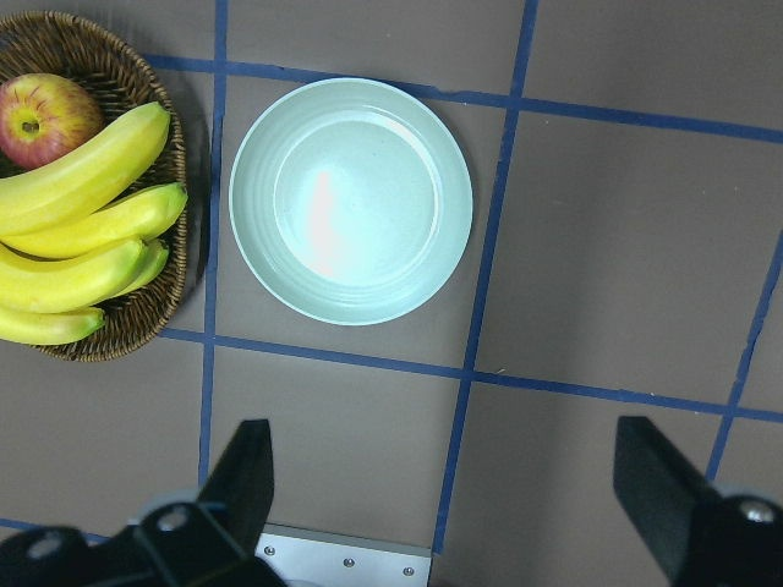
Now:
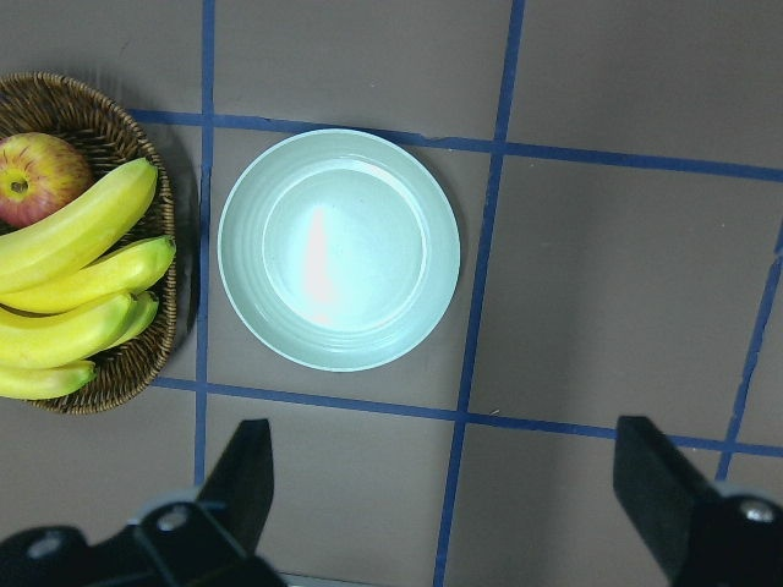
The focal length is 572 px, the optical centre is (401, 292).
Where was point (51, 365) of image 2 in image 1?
[61, 309]
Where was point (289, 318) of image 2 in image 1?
[298, 271]
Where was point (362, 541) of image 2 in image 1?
[365, 495]
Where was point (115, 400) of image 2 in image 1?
[124, 348]
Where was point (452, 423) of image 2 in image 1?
[457, 381]
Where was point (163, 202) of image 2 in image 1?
[175, 148]
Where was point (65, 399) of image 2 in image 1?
[74, 346]
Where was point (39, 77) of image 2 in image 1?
[50, 16]
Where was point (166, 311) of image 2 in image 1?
[177, 259]
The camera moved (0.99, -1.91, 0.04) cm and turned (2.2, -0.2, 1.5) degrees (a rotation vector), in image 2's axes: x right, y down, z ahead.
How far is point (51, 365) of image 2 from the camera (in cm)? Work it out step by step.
In image 1: (61, 309)
Lens distortion: small
With the camera's turn undone = (61, 309) rotated by (-2.2, 0.2, -1.5) degrees = (64, 340)
Disparity in y = 340 - 365 = -25 px
Pixels from centre = 340 - 292 = 48 px
Depth = (focal length * move down - pixels from centre * move ahead) / disparity = (572 * (-1.91) - 48 * 0.04) / (-25) = (-1092.52 - 1.92) / (-25) = -1094.44 / (-25) = 43.8 cm
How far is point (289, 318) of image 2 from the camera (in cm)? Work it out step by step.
In image 1: (298, 271)
Lens distortion: small
With the camera's turn undone = (298, 271) rotated by (-2.2, 0.2, -1.5) degrees = (300, 296)
Disparity in y = 296 - 318 = -22 px
Pixels from centre = 296 - 292 = 4 px
Depth = (focal length * move down - pixels from centre * move ahead) / disparity = (572 * (-1.91) - 4 * 0.04) / (-22) = (-1092.52 - 0.16) / (-22) = -1092.68 / (-22) = 49.7 cm
